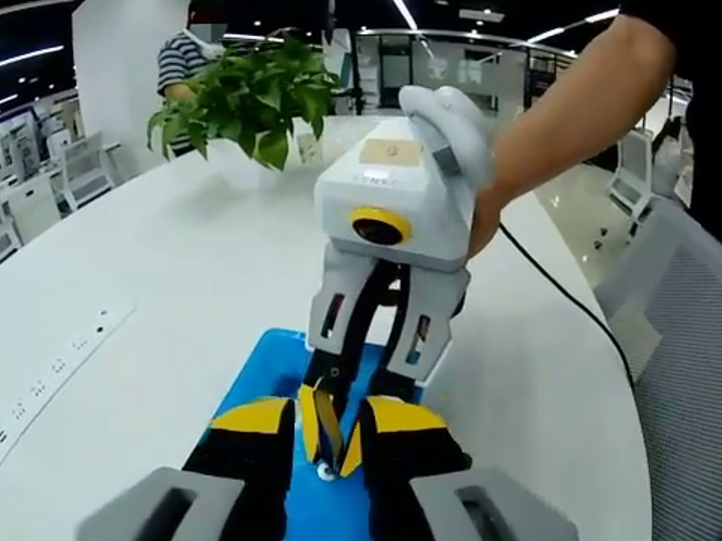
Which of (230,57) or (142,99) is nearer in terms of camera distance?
(230,57)

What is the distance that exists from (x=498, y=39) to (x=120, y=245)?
6580 millimetres

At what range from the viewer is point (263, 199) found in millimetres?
594

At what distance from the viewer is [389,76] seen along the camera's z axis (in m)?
5.343

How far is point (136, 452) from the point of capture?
176 millimetres

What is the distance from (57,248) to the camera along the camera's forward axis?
1.480 feet

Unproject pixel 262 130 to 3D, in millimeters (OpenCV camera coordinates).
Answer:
(-176, -256, 518)

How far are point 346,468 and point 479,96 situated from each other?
641.2 cm

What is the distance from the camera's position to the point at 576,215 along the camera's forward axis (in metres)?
2.497

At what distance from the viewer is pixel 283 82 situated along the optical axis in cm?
47.4

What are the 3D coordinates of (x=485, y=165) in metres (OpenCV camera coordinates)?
(0.053, -0.043, 0.121)

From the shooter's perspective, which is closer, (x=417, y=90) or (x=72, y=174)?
(x=417, y=90)

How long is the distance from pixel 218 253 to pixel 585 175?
4.913 m

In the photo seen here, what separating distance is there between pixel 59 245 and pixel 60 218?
189.8cm

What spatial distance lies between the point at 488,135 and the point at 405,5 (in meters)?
5.872

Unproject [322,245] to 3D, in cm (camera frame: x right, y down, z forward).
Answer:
(-5.5, -3.5, 44.4)

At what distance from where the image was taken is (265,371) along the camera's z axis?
0.226m

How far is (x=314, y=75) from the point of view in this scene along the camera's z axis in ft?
1.751

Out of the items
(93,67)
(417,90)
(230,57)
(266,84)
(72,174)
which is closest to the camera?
(417,90)

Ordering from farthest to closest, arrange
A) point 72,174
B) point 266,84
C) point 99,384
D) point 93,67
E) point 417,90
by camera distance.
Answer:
point 93,67 > point 72,174 > point 266,84 > point 99,384 > point 417,90

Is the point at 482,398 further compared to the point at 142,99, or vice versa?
the point at 142,99

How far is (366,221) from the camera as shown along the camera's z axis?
13.0cm

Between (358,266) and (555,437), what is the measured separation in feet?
0.707
